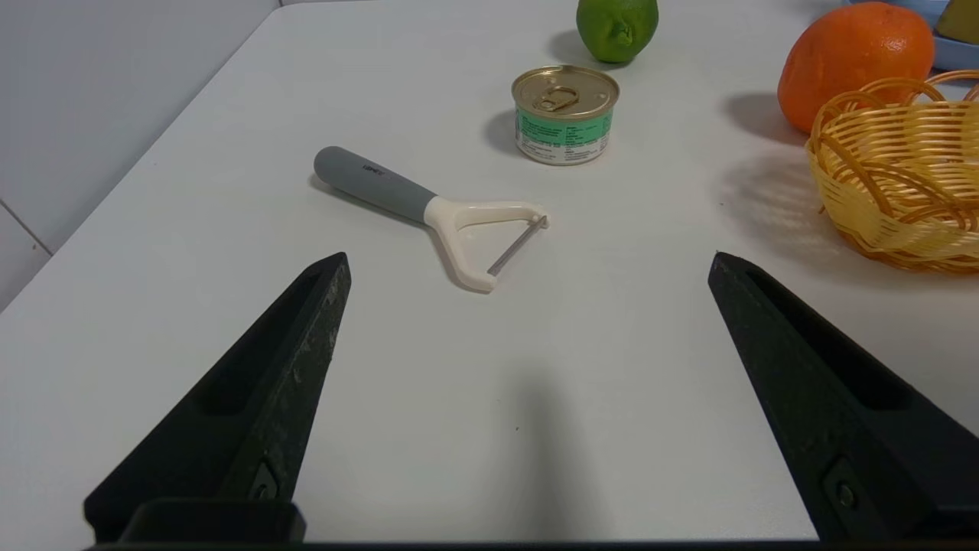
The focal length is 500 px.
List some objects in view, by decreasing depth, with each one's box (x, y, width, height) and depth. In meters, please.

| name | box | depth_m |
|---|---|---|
| small tin can | [512, 65, 108, 100] | 0.288 |
| orange fruit | [777, 2, 158, 131] | 0.271 |
| yellow wicker basket | [806, 70, 173, 203] | 0.253 |

